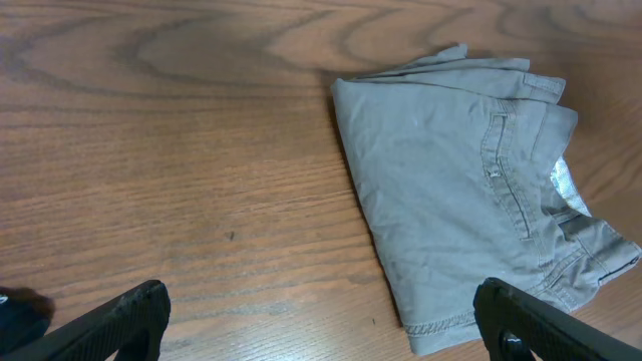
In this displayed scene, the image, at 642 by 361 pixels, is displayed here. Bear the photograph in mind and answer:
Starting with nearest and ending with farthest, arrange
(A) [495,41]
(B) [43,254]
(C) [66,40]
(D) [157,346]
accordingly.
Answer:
1. (D) [157,346]
2. (B) [43,254]
3. (C) [66,40]
4. (A) [495,41]

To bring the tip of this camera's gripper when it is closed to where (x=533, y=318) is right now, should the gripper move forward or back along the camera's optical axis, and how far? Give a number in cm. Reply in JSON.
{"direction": "back", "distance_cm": 2.4}

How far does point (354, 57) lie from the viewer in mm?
353

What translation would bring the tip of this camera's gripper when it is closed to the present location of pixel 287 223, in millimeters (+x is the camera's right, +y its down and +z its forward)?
(-33, 5, 207)

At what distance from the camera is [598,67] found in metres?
0.489

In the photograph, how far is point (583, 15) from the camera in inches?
19.58

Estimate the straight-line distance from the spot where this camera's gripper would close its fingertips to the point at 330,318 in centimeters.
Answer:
22.6

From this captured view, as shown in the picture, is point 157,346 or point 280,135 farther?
point 280,135

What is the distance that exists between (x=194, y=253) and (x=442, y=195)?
0.250 meters

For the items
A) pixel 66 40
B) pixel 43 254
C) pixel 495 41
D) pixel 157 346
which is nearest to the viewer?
pixel 157 346

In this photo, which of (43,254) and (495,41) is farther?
(495,41)

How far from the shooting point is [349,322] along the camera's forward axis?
12.03 inches

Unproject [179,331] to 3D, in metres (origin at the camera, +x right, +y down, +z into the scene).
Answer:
(-0.117, 0.121, 0.261)

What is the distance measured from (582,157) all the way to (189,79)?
504 mm

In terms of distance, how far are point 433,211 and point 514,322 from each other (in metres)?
0.270

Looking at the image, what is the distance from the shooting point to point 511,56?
431 millimetres

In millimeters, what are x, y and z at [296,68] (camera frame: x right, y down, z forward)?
(-28, -114, 329)

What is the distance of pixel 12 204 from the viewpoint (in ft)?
0.785

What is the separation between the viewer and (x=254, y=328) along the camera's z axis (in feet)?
0.915

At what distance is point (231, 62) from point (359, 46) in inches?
5.54

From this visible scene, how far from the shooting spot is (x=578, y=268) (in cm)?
37.9

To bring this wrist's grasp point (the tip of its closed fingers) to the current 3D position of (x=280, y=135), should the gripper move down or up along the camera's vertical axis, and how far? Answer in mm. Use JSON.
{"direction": "up", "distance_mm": 77}

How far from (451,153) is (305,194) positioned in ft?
0.555

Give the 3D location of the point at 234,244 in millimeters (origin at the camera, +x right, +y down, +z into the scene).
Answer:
(-78, 55, 285)

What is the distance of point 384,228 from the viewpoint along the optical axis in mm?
319

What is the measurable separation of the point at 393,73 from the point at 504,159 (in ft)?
0.541

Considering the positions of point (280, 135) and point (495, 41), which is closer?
point (280, 135)
